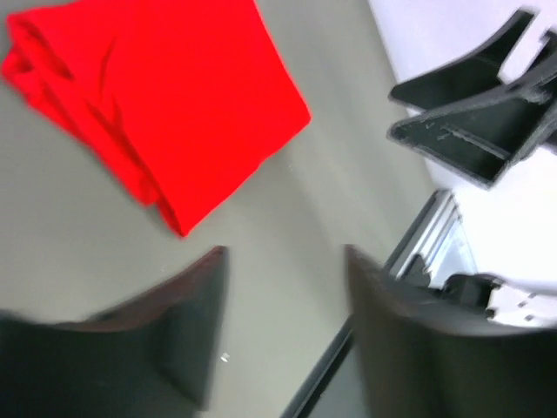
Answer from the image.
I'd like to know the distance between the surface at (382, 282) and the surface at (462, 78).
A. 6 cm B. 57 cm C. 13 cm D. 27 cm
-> D
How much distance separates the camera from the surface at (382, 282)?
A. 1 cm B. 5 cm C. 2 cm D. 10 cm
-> D
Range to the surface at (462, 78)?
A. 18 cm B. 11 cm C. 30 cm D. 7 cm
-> C
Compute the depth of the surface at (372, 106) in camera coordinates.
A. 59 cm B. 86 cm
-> A
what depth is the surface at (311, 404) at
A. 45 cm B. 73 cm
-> A
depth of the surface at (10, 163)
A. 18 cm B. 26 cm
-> B
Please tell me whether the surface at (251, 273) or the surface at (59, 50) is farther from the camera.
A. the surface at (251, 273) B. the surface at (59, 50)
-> A
